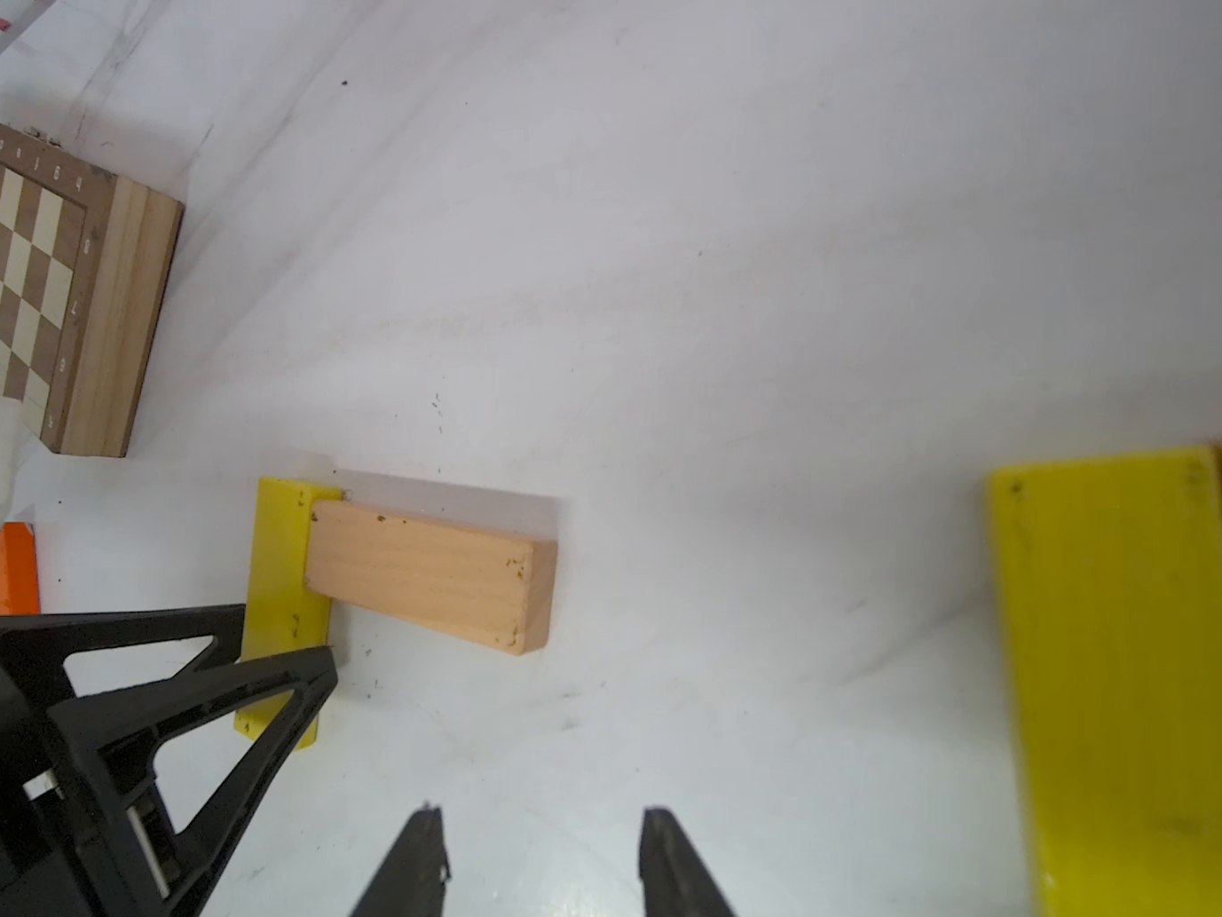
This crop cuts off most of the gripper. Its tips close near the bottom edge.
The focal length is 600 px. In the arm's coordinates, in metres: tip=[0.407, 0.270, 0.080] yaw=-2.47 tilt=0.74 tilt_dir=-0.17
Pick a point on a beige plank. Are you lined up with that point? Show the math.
Beige plank: at (469, 582)
Where the gripper would land if it went straight down: (672, 744)
Offset right in the image ~ -0.053 m
Offset up in the image ~ 0.037 m
Image right, in the arm's axes = (cos(yaw), sin(yaw)) = (cos(-2.47), sin(-2.47)) = (-0.783, -0.622)
Image up, in the arm's axes = (-sin(yaw), cos(yaw)) = (0.622, -0.783)
Move = offset right * image right + offset up * image up = -0.053 * (-0.783, -0.622) + 0.037 * (0.622, -0.783) = (0.065, 0.004) m
New position = tip + move = (0.407, 0.270) + (0.065, 0.004) = (0.472, 0.274) m
Distance to move = sqrt(0.065**2 + 0.004**2) = 0.065 m
Lined up (within 0.02 m)? 0.065 >= 0.02, so no
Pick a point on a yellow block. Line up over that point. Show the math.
Yellow block: at (1144, 804)
Where the gripper would land if it went straight down: (672, 744)
Offset right in the image ~ 0.083 m
Offset up in the image ~ 0.007 m, after correcting for the viewing angle (in raw pixels, the point is below the landing spot)
Image right, in the arm's axes = (cos(yaw), sin(yaw)) = (cos(-2.47), sin(-2.47)) = (-0.783, -0.622)
Image up, in the arm's axes = (-sin(yaw), cos(yaw)) = (0.622, -0.783)
Move = offset right * image right + offset up * image up = 0.083 * (-0.783, -0.622) + 0.007 * (0.622, -0.783) = (-0.061, -0.057) m
New position = tip + move = (0.407, 0.270) + (-0.061, -0.057) = (0.346, 0.213) m
Distance to move = sqrt((-0.061)**2 + (-0.057)**2) = 0.083 m
Already lined up (within 0.02 m)? 0.083 >= 0.02, so no
